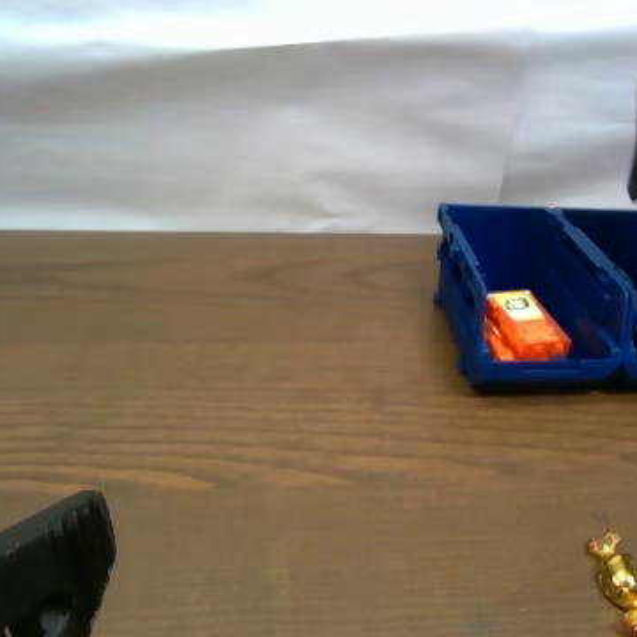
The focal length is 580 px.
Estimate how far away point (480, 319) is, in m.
0.381
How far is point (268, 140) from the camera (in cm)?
56.4
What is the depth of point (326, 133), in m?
0.564
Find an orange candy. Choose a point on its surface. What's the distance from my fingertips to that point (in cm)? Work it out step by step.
Where the fingertips would meet: pixel (378, 532), depth ≈ 9.6 cm
Orange candy: pixel (526, 328), depth ≈ 39.1 cm
Forward = object depth - fingertip depth = 39.1 - 9.6 = 29.5 cm
Right of the fingertips ≈ 10.2 cm
Down from the fingertips ≈ -3.0 cm
Straight-line distance = √(forward² + right² + down²) = √(29.5² + 10.2² + (-3.0)²) = 31.4 cm
